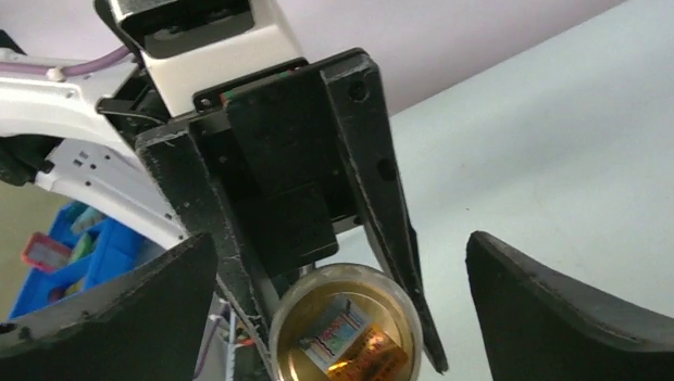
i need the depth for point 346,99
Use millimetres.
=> 176 millimetres from the camera.
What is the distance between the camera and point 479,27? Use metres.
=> Approximately 0.730 metres.
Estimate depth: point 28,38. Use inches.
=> 26.9 inches, roughly.
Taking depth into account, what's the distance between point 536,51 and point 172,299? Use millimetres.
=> I get 713 millimetres.
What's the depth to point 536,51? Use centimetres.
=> Maybe 69.4 centimetres.
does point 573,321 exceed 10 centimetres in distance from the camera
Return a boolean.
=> False
